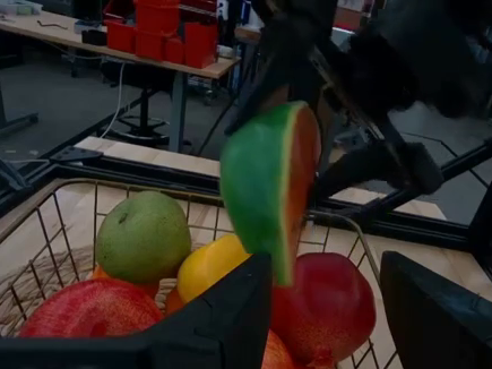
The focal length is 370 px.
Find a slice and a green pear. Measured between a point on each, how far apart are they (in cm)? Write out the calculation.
Slice: pixel (269, 156), depth: about 20.0 cm
Green pear: pixel (144, 236), depth: about 28.3 cm
Offset across the image: about 11.5 cm
Depth offset = 28.3 - 20.0 = 8.3 cm
Straight-line distance = sqrt(offset across the image^2 + depth offset^2) = sqrt(11.5^2 + 8.3^2) = 14.2 cm
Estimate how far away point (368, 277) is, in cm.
53.3
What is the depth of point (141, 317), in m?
0.212
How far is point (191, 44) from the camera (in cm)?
202.1
